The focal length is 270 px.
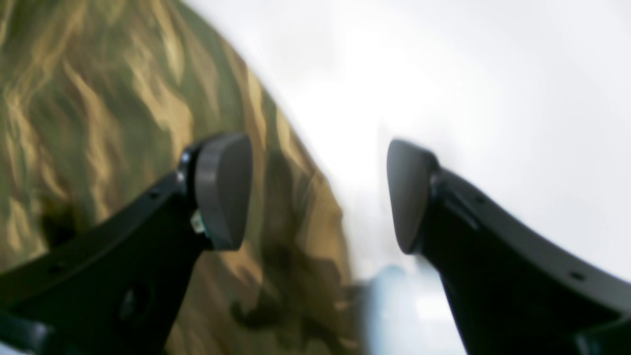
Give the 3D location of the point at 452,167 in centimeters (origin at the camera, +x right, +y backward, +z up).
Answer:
(6.7, -13.4, 0.5)

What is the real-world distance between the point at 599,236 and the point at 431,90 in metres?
0.098

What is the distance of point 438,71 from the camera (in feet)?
0.458

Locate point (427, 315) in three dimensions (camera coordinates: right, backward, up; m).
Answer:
(0.055, -0.133, -0.068)

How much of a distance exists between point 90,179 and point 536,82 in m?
0.233

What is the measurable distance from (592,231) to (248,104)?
16.8 centimetres

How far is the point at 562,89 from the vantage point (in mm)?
124

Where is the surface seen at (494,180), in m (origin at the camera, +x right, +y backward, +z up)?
(0.084, -0.128, -0.001)

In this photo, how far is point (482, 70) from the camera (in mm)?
134

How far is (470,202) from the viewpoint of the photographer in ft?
0.223

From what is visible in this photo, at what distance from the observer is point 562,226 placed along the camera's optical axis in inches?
4.70

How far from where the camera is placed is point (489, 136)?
0.130 m

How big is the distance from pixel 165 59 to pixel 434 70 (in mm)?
141

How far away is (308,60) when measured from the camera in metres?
0.158

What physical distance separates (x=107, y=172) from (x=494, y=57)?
209 millimetres

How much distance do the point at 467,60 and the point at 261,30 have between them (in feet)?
0.392

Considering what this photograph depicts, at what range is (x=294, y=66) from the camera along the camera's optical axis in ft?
0.525

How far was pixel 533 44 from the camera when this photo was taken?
0.129 m
